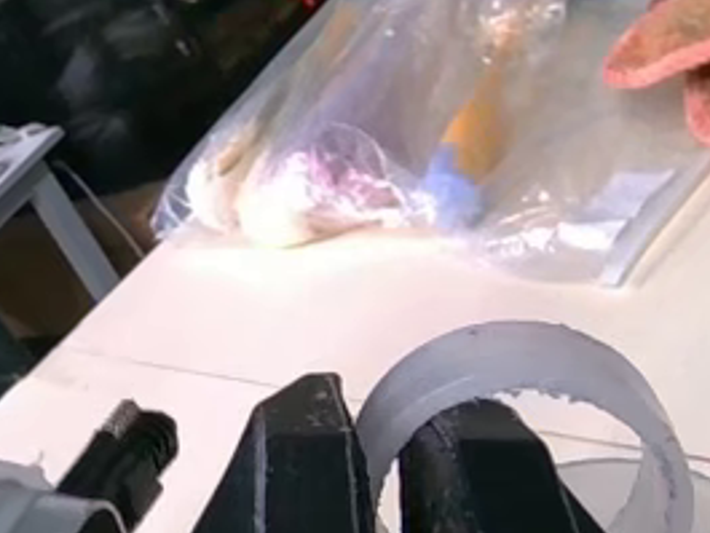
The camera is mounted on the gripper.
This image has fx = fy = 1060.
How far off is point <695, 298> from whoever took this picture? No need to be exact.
47 centimetres

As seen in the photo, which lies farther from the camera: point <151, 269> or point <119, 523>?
point <151, 269>

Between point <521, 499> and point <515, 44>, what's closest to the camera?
point <521, 499>

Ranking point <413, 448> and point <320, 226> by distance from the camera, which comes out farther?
point <320, 226>

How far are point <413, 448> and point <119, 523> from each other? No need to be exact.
7 centimetres

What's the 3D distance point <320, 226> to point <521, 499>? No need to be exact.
61 centimetres

